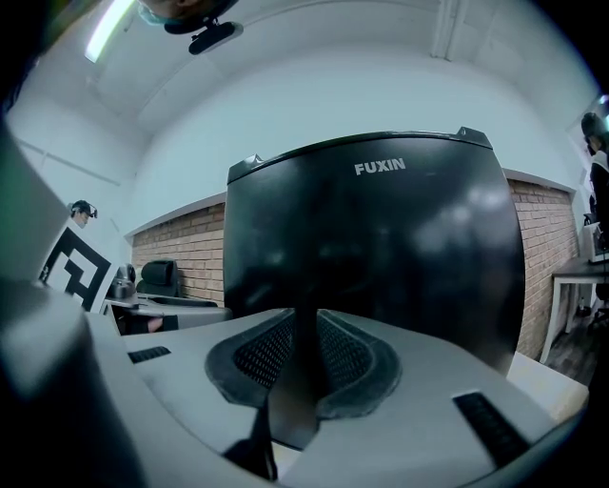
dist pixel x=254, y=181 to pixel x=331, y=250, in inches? around 4.7 inches
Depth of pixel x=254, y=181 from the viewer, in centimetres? around 15.9 centimetres
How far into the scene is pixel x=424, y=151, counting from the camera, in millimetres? around 114 millimetres
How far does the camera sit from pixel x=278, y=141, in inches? around 23.9 inches
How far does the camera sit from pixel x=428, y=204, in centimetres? around 11.4 centimetres
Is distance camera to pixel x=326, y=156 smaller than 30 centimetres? yep
